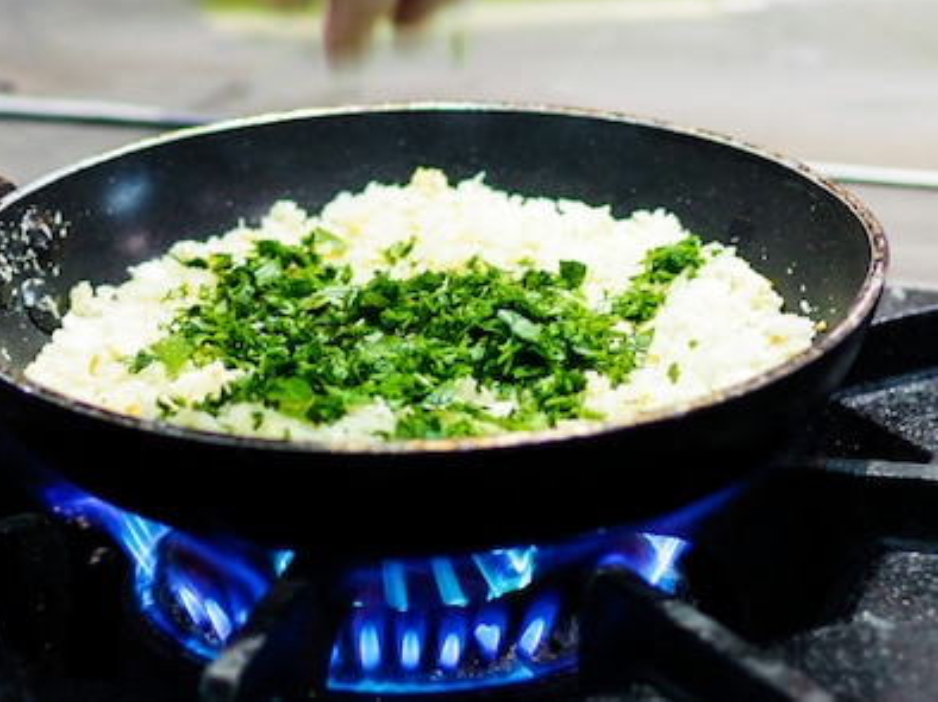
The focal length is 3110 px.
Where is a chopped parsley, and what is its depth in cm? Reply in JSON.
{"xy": [413, 339], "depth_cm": 75.6}
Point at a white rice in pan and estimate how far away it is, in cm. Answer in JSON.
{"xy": [434, 241], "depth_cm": 82.2}
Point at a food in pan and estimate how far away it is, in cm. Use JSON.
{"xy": [422, 320], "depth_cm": 76.4}
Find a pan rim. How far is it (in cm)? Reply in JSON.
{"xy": [422, 443], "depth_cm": 66.7}
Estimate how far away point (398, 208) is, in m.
0.841
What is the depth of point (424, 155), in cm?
86.9
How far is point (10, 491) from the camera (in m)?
0.776
